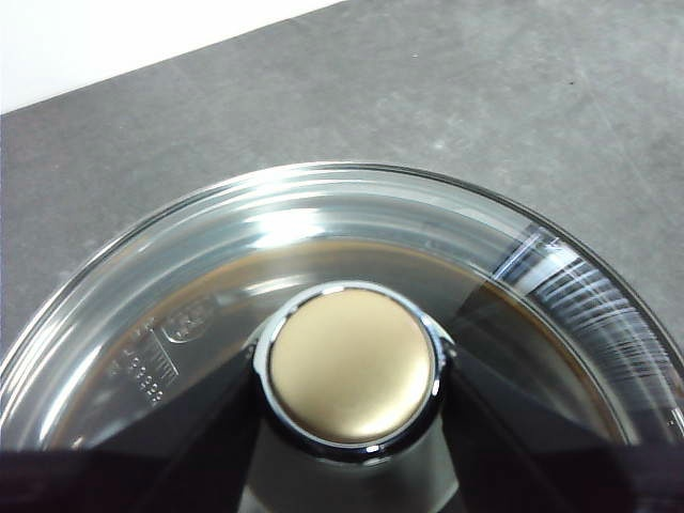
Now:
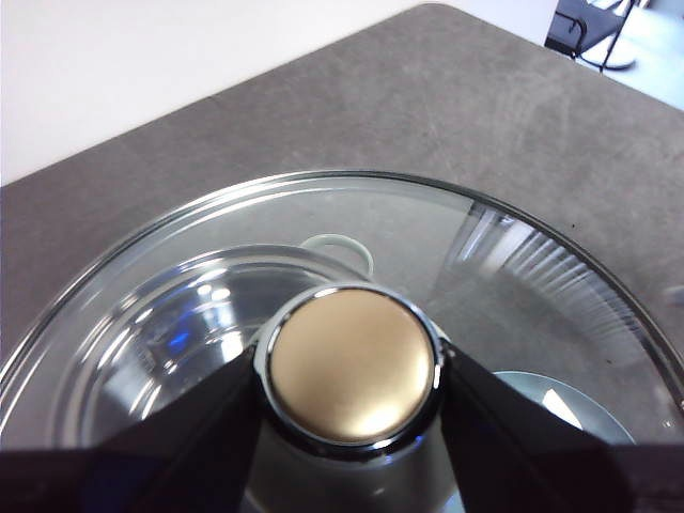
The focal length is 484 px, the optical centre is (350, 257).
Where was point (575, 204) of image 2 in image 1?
out of view
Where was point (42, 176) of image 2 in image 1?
[74, 99]
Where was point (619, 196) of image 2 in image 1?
out of view
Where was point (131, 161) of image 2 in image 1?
[185, 89]
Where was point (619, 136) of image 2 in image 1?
out of view
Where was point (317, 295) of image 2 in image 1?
moved
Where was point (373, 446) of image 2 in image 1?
moved
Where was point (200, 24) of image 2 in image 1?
out of view
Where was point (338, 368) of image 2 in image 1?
moved
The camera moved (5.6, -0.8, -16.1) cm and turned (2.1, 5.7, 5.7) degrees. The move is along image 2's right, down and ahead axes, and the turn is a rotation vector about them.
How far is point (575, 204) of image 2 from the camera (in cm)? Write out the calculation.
In image 1: out of view, so can't triangulate
Depth ≈ 62.8 cm
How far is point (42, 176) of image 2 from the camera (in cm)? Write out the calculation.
In image 1: (74, 99)
Lens distortion: small
With the camera's turn undone = (74, 99) rotated by (-2.1, -5.7, -5.7) degrees = (-5, 141)
Disparity in x = -5 - 42 = -47 px
Pixels from centre = -5 - 350 = -355 px
Depth = (focal length · move right - pixels from centre · move ahead) / disparity = (484 · 5.6 - (-355) · (-16.1)) / (-47) = (2710.4 - 5715.5) / (-47) = -3005.1 / (-47) = 63.9 cm
